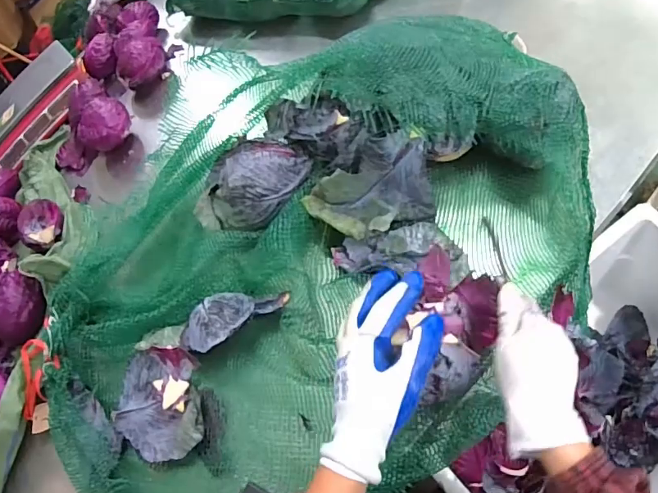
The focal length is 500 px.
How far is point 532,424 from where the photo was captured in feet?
1.141

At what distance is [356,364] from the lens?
399 millimetres

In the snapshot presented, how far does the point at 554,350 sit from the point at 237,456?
34.6 cm

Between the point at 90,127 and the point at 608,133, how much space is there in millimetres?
865

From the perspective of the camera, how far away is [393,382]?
38.5cm

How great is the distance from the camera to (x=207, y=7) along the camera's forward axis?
98.6 cm

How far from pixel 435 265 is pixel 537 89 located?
0.778ft

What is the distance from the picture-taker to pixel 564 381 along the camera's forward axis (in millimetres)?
379

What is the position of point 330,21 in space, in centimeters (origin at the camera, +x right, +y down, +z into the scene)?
(-1.9, -44.1, 92.7)

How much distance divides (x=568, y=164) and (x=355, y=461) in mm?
387

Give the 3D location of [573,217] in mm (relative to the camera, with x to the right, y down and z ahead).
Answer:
(273, -37, 520)

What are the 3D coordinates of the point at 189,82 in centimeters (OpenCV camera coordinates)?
(-30.1, -33.1, 97.2)

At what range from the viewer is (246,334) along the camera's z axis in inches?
23.85

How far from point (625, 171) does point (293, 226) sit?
431 mm

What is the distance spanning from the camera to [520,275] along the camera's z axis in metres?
0.545

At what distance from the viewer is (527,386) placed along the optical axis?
1.202 feet

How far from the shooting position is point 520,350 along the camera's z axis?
15.07 inches

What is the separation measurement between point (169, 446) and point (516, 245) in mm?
480
